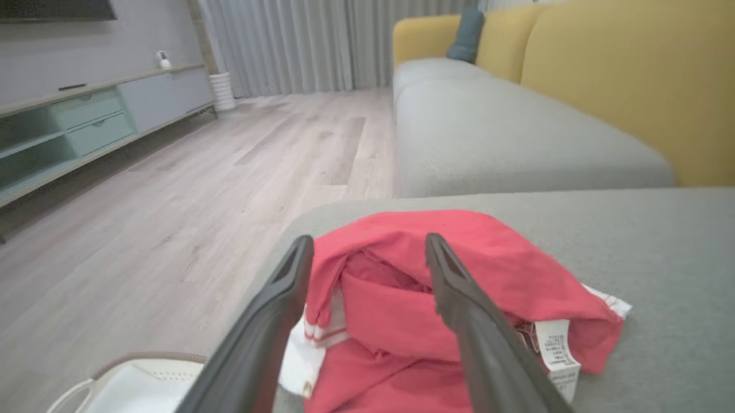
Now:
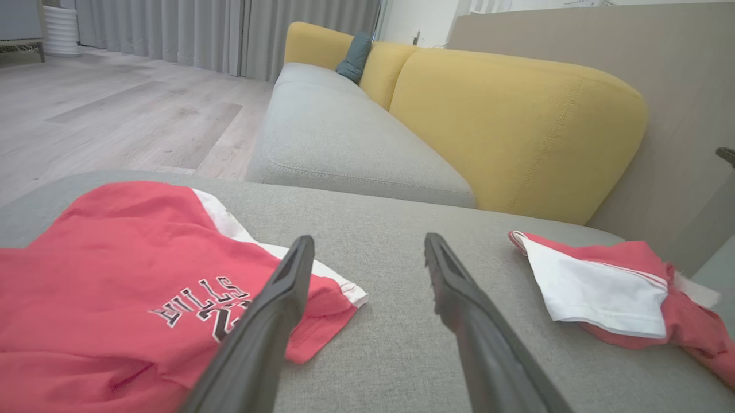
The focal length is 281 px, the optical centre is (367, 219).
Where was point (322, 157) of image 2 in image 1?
[485, 157]
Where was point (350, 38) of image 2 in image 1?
[457, 17]
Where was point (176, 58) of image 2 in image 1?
[302, 89]
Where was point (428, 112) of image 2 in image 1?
[579, 75]
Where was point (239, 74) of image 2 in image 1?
[353, 88]
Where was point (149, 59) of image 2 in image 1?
[284, 96]
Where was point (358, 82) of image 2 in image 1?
[475, 62]
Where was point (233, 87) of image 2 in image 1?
[352, 101]
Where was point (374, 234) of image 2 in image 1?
[595, 237]
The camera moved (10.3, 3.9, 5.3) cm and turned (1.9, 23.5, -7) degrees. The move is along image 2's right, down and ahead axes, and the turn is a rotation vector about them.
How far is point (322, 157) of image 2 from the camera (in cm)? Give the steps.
Match in image 1: (485, 157)
Lens distortion: small
With the camera's turn undone = (485, 157) rotated by (-1.9, -23.5, 7) degrees = (369, 178)
Parallax in x = 369 - 322 = 47 px
Pixels from centre = 369 - 367 = 2 px
Depth = (focal length * move right - pixels from centre * move ahead) / parallax = (281 * 10.3 - 2 * 5.3) / 47 = (2894.3 - 10.6) / 47 = 2883.7 / 47 = 61.4 cm
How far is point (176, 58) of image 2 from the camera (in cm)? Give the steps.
Match in image 1: (302, 89)
Lens distortion: small
With the camera's turn undone = (302, 89) rotated by (-1.9, -23.5, 7) degrees = (183, 60)
Parallax in x = 183 - 176 = 7 px, too small to triangulate
Depth: about 296.4 cm
